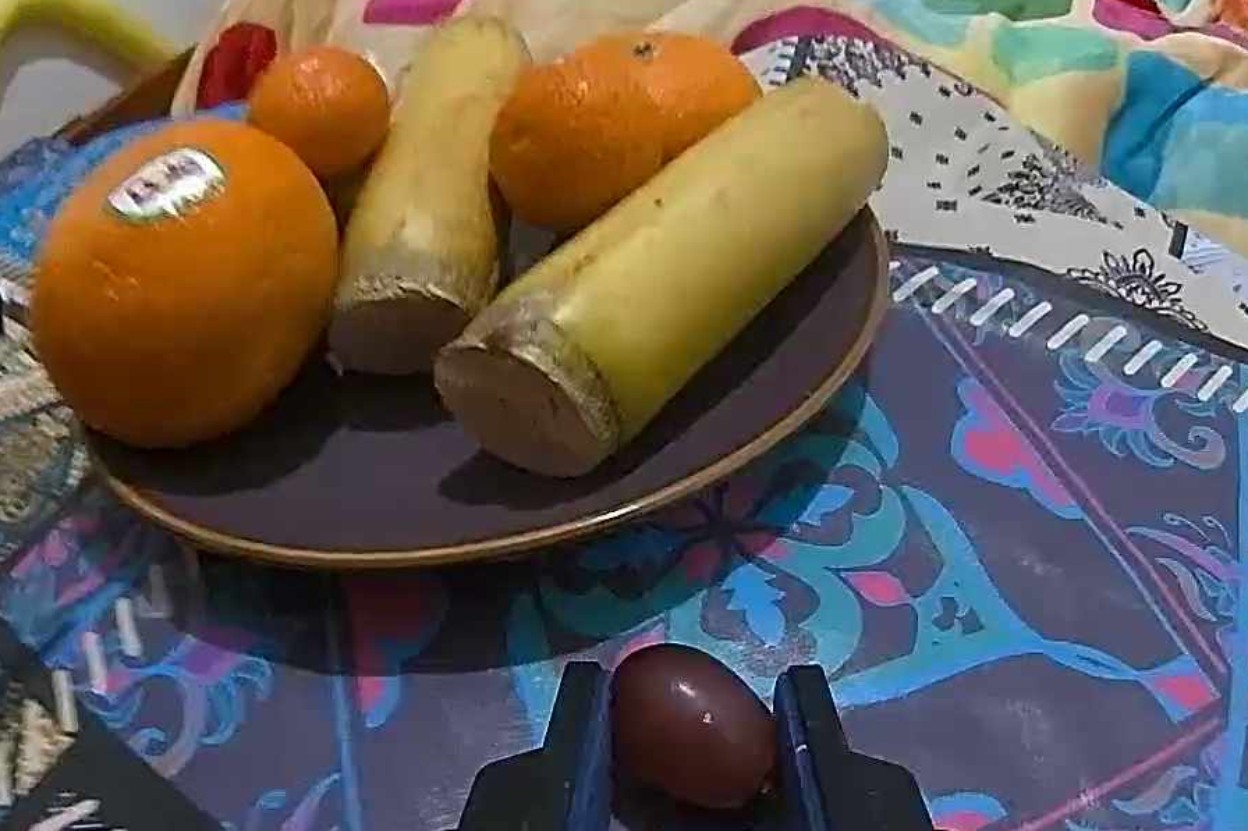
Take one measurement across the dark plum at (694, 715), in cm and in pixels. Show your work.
Real span ≈ 2.4 cm
Edges: (691, 647), (700, 813)
Span in pixels = sqrt((700 - 691)^2 + (813 - 647)^2) = 166 px
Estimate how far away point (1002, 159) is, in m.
0.318
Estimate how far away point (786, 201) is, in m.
0.160
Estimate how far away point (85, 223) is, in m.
0.120
